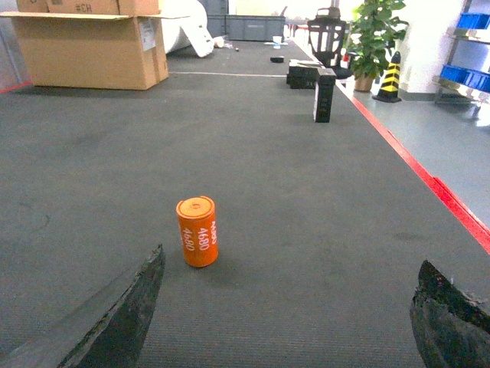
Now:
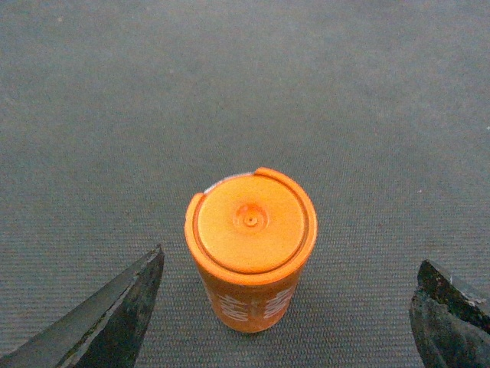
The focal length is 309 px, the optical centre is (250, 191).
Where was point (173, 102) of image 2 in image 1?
[181, 188]
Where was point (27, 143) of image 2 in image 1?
[112, 202]
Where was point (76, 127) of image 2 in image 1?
[135, 197]
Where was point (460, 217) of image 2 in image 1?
[302, 235]
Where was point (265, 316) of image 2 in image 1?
[201, 245]
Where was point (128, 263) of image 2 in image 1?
[153, 244]
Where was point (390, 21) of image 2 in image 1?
[306, 154]
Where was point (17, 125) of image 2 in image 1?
[108, 195]
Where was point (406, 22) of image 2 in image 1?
[315, 154]
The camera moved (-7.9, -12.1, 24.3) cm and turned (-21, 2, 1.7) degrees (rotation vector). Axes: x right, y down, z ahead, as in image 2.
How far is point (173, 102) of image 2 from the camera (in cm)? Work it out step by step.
Same point in image 1: (181, 188)
Lens distortion: small
With the camera's turn undone = (181, 188) rotated by (21, -2, -1.7) degrees = (162, 71)
Disparity in y = 71 - 102 = -31 px
Pixels from centre = 71 - 191 = -120 px
Depth = (focal length * move down - pixels from centre * move ahead) / disparity = (309 * (-12.1) - (-120) * 24.3) / (-31) = (-3738.9 - (-2916)) / (-31) = -822.9 / (-31) = 26.5 cm
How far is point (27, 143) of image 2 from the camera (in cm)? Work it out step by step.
Same point in image 1: (112, 202)
Lens distortion: small
With the camera's turn undone = (112, 202) rotated by (21, -2, -1.7) degrees = (89, 89)
Disparity in x = 89 - 27 = 62 px
Pixels from centre = 89 - 250 = -161 px
Depth = (focal length * move right - pixels from centre * move ahead) / disparity = (309 * (-7.9) - (-161) * 24.3) / 62 = (-2441.1 - (-3912.3)) / 62 = 1471.2 / 62 = 23.7 cm
